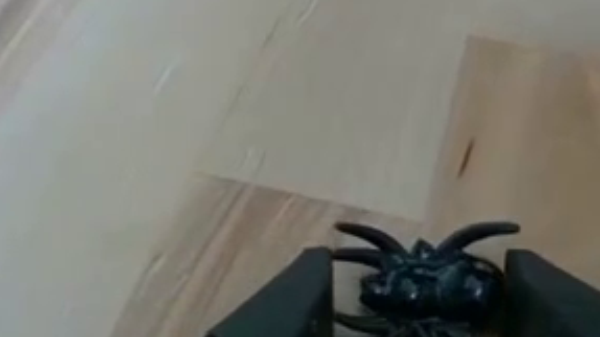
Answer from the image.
Checking the tiny black plastic spider at pixel 414,285 against the spot at pixel 95,78, the one with less depth is the tiny black plastic spider at pixel 414,285.
Checking the spot at pixel 249,256 against the spot at pixel 350,76, the one with less depth is the spot at pixel 249,256.
The spot at pixel 371,143 sits 12.9 centimeters from the camera.
